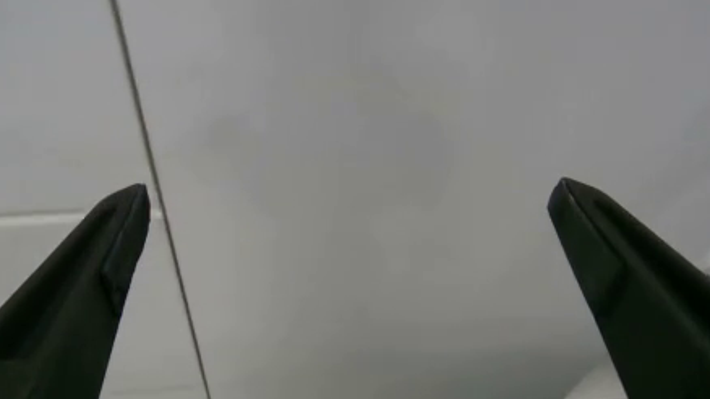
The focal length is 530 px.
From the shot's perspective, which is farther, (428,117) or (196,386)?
(196,386)

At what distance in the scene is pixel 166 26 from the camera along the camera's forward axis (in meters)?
0.220

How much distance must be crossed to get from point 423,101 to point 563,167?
0.357 feet

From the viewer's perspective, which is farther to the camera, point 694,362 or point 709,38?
point 709,38

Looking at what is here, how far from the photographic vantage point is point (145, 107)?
0.246 meters

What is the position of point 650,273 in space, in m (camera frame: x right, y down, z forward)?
(0.053, 0.013, 0.099)

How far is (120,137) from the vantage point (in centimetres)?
25.5

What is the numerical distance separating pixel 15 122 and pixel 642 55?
1.003 feet

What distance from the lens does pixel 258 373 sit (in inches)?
17.66

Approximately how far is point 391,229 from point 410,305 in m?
0.093

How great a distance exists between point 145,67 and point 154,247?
12.4 cm

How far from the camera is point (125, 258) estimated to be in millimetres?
105

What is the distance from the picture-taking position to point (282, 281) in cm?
35.8

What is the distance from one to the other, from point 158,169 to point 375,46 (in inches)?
5.01

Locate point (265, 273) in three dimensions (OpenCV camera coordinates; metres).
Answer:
(-0.061, 0.050, 0.349)

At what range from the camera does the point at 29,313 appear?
0.081m

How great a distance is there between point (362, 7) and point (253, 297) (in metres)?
0.216

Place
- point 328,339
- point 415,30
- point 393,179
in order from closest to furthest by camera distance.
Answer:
point 415,30 → point 393,179 → point 328,339

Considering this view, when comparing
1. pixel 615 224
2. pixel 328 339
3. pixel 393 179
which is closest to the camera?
pixel 615 224

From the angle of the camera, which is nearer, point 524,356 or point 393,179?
point 393,179

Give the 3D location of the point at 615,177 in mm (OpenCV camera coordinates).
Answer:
(159, -13, 341)

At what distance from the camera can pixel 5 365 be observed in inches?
2.80

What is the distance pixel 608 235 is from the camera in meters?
0.107
